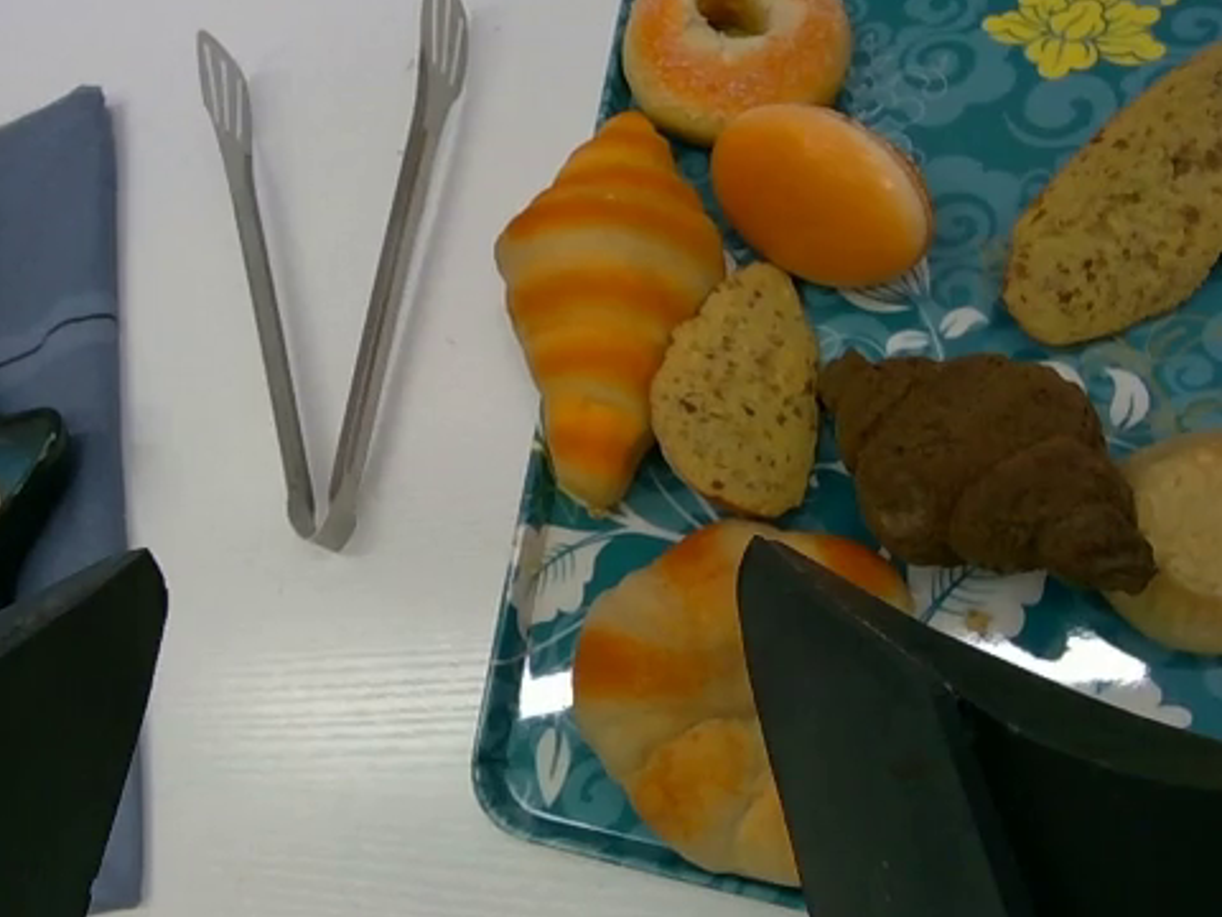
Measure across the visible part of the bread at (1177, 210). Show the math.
Physical size: about 5.4 cm
Edge pixels: (1107, 125), (1215, 257)
Apparent size = sqrt((1215 - 1107)^2 + (257 - 125)^2) = 171 px
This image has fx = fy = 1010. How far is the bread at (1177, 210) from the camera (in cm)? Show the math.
Depth = focal length * physical size / apparent size = 1010 * 5.4 / 171 = 31.9 cm
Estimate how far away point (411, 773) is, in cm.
36.7
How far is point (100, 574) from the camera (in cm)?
13.2
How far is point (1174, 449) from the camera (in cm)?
28.1
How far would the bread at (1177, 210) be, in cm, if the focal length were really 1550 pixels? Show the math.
Depth = focal length * physical size / apparent size = 1550 * 5.4 / 171 = 48.9 cm
